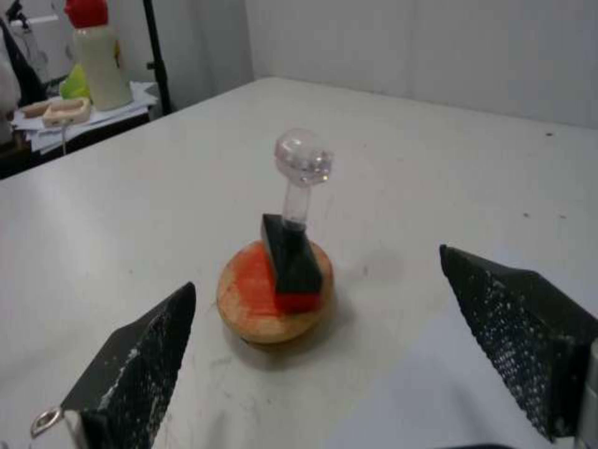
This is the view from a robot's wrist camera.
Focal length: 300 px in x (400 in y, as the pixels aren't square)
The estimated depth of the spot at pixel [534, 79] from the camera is 319 mm.
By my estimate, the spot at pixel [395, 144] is 334 mm from the camera.
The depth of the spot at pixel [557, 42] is 294 mm.
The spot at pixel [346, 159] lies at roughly 321 mm from the camera.
